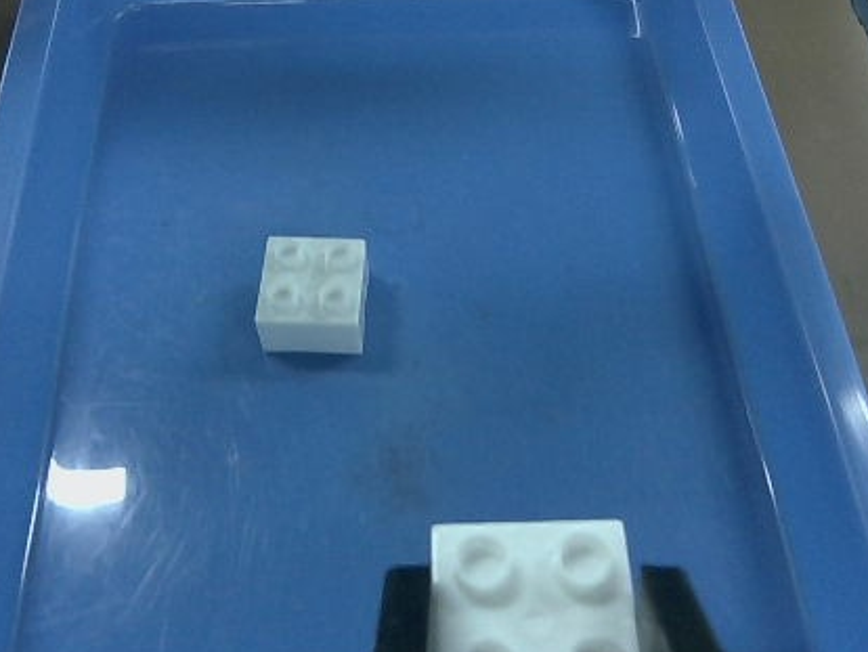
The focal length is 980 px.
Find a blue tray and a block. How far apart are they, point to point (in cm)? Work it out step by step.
Blue tray: pixel (158, 516), depth ≈ 28.5 cm
Block: pixel (313, 288), depth ≈ 30.7 cm
Offset in the image plane ≈ 7.9 cm
Depth offset = 30.7 − 28.5 = 2.2 cm
Straight-line distance = √(offset in the image plane² + depth offset²) = √(7.9² + 2.2²) = 8.2 cm
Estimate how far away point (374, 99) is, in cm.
38.0
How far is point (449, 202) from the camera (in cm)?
35.3
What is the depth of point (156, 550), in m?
0.280
